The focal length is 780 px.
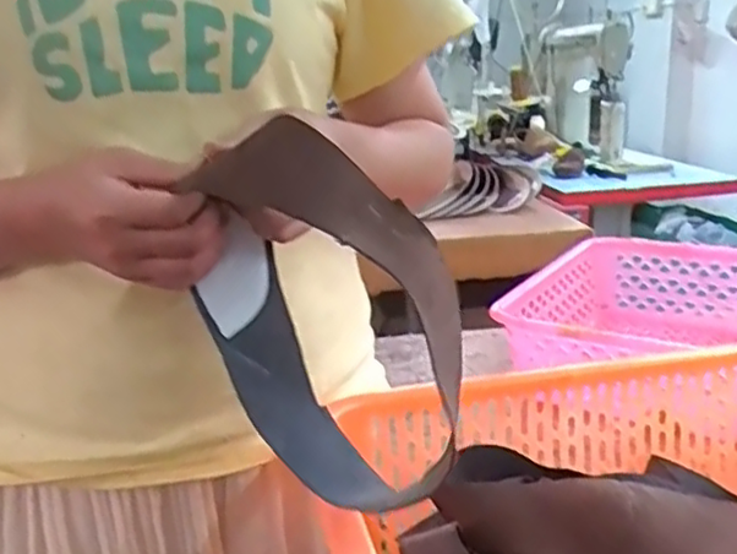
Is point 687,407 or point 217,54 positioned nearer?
point 217,54

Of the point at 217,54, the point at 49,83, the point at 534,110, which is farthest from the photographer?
the point at 534,110

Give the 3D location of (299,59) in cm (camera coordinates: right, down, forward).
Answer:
(-5.0, -15.7, 56.6)

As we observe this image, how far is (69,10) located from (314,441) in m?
0.32

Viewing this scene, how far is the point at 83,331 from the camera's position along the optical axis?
0.52 m

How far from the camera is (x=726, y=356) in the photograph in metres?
0.68

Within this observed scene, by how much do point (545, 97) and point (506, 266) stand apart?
1074 millimetres

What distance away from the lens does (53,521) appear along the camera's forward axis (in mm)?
553

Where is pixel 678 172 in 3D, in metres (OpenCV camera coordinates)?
(0.846, -0.285, 2.132)

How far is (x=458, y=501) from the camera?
1.819ft

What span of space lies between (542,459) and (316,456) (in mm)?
268

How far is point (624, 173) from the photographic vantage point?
2160 mm

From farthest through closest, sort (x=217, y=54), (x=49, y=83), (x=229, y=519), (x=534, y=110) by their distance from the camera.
1. (x=534, y=110)
2. (x=229, y=519)
3. (x=217, y=54)
4. (x=49, y=83)

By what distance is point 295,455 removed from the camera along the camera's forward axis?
47.6 centimetres

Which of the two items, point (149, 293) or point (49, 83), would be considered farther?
point (149, 293)

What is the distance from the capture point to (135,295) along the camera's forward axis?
0.52m

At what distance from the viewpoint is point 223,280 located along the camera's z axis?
498mm

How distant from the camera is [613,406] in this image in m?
0.67

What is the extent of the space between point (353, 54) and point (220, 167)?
0.24 metres

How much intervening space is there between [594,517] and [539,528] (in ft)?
0.13

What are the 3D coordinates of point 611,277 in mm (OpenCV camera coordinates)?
(373, 1, 1202)

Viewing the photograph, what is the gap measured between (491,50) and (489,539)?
2423mm

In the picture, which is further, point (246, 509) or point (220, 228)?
point (246, 509)
